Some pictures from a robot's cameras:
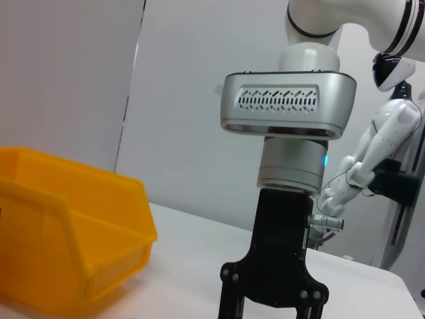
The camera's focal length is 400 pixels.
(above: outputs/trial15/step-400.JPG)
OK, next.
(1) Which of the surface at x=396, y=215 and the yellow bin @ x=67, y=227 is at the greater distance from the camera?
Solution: the surface at x=396, y=215
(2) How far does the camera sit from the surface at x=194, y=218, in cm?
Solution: roughly 81.2cm
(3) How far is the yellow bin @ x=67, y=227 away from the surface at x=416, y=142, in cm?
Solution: roughly 188.5cm
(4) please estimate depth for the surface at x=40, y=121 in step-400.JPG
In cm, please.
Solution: roughly 61.7cm
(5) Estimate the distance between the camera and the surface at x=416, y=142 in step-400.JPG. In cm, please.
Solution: roughly 189.3cm
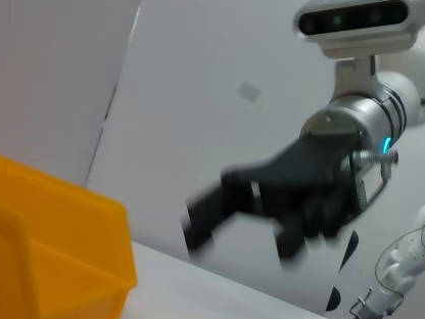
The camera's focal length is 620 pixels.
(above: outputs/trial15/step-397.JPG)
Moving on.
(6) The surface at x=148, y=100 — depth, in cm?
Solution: roughly 93.7cm
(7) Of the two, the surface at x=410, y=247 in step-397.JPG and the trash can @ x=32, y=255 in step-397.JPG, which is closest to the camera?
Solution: the trash can @ x=32, y=255 in step-397.JPG
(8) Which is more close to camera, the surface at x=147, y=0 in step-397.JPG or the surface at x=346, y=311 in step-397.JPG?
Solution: the surface at x=147, y=0 in step-397.JPG
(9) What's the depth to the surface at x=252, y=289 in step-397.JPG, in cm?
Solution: roughly 86.1cm
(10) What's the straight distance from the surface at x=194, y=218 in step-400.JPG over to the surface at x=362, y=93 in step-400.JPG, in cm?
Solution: roughly 184.7cm
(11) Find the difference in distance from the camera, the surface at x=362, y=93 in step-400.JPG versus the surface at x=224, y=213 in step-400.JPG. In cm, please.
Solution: roughly 147.8cm
